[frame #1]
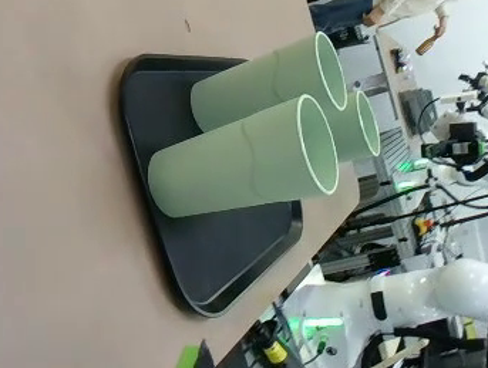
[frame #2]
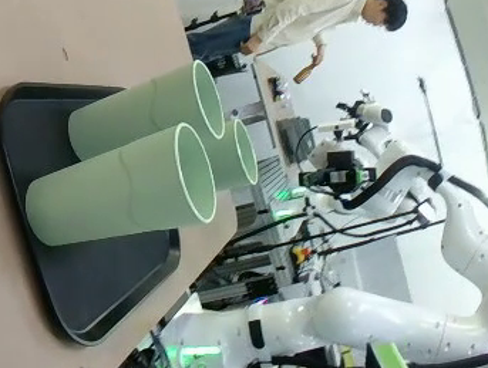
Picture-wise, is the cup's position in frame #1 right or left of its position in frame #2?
Right

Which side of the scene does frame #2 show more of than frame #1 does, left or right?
Right

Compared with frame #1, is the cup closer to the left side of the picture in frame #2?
Yes

